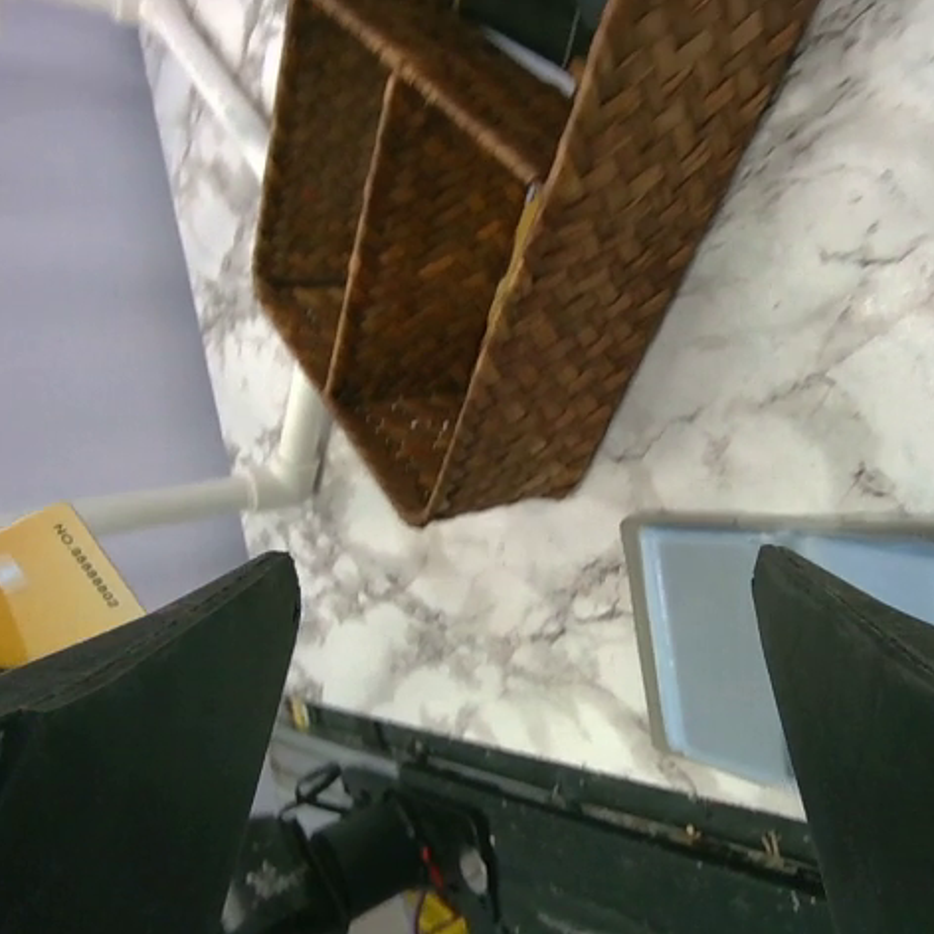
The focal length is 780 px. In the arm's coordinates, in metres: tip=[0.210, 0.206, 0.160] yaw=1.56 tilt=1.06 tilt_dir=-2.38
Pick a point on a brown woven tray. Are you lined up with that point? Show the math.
Brown woven tray: at (373, 214)
Spot straight below the gripper: (902, 470)
Error right in the image ~ -0.176 m
Error up in the image ~ 0.088 m
Image right, in the arm's axes = (cos(yaw), sin(yaw)) = (cos(1.56), sin(1.56)) = (0.011, 1.000)
Image up, in the arm's axes = (-sin(yaw), cos(yaw)) = (-1.000, 0.011)
Move = error right * image right + error up * image up = -0.176 * (0.011, 1.000) + 0.088 * (-1.000, 0.011) = (-0.090, -0.175) m
Target = tip + move = (0.210, 0.206) + (-0.090, -0.175) = (0.120, 0.031) m
Length of the move = sqrt((-0.090)**2 + (-0.175)**2) = 0.197 m
Lined up (within 0.02 m)? 0.197 >= 0.02, so no
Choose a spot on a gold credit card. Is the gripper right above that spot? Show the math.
Gold credit card: at (32, 590)
Spot straight below the gripper: (902, 470)
Error right in the image ~ -0.115 m
Error up in the image ~ -0.019 m
Image right, in the arm's axes = (cos(yaw), sin(yaw)) = (cos(1.56), sin(1.56)) = (0.011, 1.000)
Image up, in the arm's axes = (-sin(yaw), cos(yaw)) = (-1.000, 0.011)
Move = error right * image right + error up * image up = -0.115 * (0.011, 1.000) + (-0.019) * (-1.000, 0.011) = (0.018, -0.115) m
Target = tip + move = (0.210, 0.206) + (0.018, -0.115) = (0.228, 0.091) m
Length of the move = sqrt(0.018**2 + (-0.115)**2) = 0.116 m
Lined up (within 0.02 m)? 0.116 >= 0.02, so no
